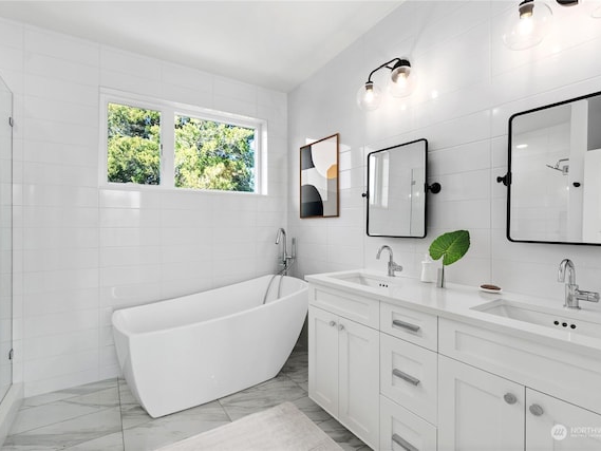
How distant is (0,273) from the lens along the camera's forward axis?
6.19 feet

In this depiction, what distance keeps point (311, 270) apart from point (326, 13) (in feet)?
6.81

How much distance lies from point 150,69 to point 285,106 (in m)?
1.36

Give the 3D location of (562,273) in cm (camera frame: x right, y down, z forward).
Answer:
(102, 19, 123)

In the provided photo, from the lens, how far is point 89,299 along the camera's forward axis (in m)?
2.35

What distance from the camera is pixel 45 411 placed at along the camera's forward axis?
1952 millimetres

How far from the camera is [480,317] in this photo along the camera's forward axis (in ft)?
3.65

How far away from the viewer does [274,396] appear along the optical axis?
6.99ft

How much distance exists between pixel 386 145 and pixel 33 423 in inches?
113

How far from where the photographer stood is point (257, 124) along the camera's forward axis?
3288 mm

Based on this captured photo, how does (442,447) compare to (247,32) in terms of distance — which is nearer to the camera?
(442,447)

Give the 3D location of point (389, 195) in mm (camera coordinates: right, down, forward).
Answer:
(607, -203, 2135)

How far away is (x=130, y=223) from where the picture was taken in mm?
2516

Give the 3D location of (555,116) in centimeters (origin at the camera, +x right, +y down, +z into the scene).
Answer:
(109, -47, 136)

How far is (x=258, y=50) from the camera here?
2.53 meters

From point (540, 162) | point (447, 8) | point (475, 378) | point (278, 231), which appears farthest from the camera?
point (278, 231)

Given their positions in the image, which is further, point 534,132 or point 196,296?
point 196,296

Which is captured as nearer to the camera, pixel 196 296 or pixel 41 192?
pixel 41 192

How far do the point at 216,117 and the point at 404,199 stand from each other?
6.72 ft

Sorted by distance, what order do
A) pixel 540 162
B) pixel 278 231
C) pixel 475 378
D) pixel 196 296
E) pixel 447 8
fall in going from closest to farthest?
pixel 475 378 → pixel 540 162 → pixel 447 8 → pixel 196 296 → pixel 278 231

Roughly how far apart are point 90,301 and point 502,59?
10.2ft

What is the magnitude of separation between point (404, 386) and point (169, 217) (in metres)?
2.23

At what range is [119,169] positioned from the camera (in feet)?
8.38
